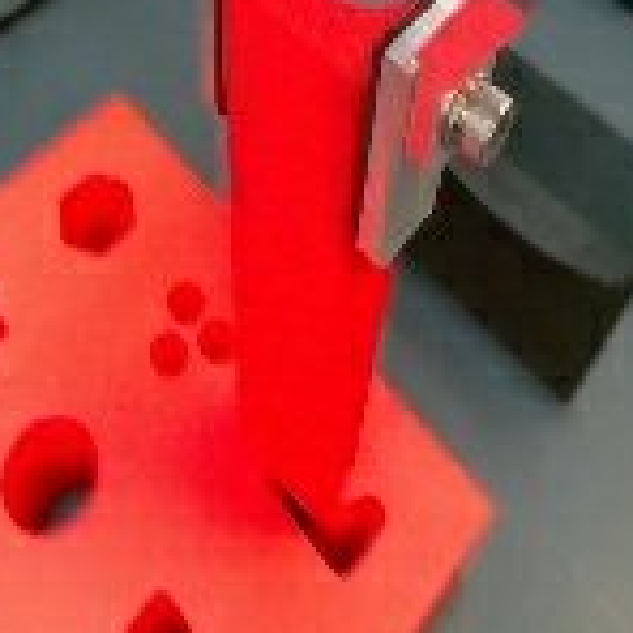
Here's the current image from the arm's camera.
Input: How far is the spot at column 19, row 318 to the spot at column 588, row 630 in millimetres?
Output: 254
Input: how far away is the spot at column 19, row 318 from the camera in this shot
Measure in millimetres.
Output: 271
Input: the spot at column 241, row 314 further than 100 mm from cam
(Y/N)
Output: Y
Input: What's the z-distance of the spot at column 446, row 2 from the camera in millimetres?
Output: 117
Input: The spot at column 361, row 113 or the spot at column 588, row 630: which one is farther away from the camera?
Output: spot at column 588, row 630
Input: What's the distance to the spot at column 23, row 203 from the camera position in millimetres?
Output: 296
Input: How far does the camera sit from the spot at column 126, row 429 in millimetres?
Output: 254
